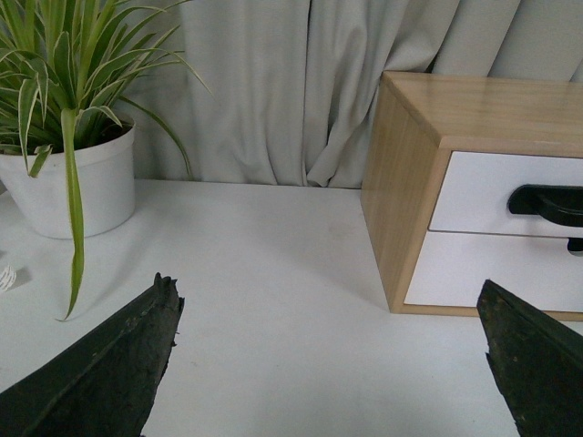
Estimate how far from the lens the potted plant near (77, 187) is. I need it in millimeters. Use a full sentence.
The camera sees the potted plant near (77, 187) at a depth of 362 millimeters.
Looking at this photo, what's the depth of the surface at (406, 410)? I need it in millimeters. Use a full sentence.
The camera is separated from the surface at (406, 410) by 322 millimeters.
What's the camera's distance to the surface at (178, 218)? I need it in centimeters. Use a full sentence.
The surface at (178, 218) appears at a camera distance of 54.5 centimeters.
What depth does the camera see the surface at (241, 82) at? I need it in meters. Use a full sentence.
The camera sees the surface at (241, 82) at a depth of 0.543 meters.
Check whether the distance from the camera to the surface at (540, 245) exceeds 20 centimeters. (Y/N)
Y.
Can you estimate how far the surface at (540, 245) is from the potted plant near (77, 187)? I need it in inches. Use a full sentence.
The segment joining the potted plant near (77, 187) and the surface at (540, 245) has a length of 18.0 inches.
